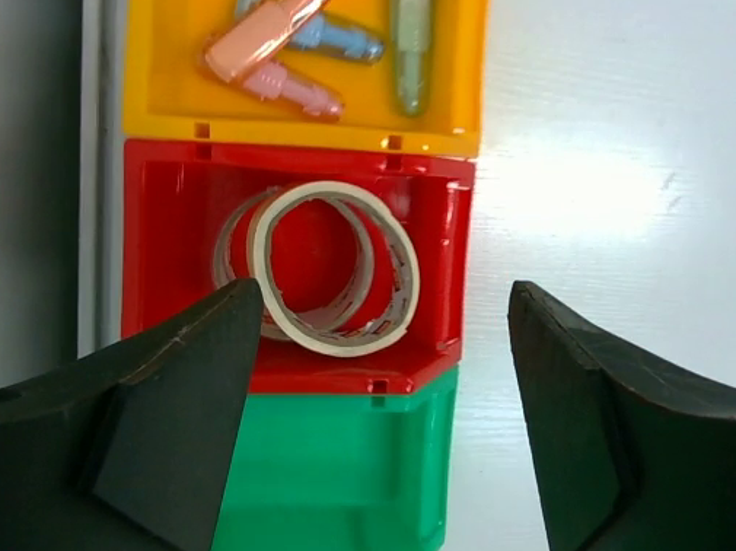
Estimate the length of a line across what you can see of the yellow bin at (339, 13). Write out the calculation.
True span: about 17.5 cm
Edge pixels: (130, 0), (484, 22)
Span in pixels = sqrt((484 - 130)^2 + (22 - 0)^2) = 355 px
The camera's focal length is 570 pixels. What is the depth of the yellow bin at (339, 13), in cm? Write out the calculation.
Depth = focal length * true span / span in pixels = 570 * 17.5 / 355 = 28.1 cm
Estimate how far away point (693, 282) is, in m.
0.394
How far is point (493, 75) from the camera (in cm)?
35.2
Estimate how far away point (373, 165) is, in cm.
27.1
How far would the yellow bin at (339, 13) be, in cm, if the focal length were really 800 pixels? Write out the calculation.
Depth = focal length * true span / span in pixels = 800 * 17.5 / 355 = 39.4 cm
